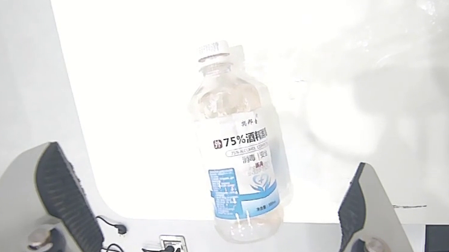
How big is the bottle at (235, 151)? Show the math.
Physical span ≈ 17.7 cm
Endpoints: (212, 43), (255, 240)
Apparent span = √((255 − 212)² + (240 − 43)²) = 202 px
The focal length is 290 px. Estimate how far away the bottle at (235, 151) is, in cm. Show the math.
Distance = focal length × physical span / apparent span = 290 × 17.7 / 202 = 25.4 cm
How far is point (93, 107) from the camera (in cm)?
35.9
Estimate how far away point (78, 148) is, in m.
1.255
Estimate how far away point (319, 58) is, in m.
0.253
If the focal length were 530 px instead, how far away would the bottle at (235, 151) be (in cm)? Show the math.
Distance = focal length × physical span / apparent span = 530 × 17.7 / 202 = 46.4 cm
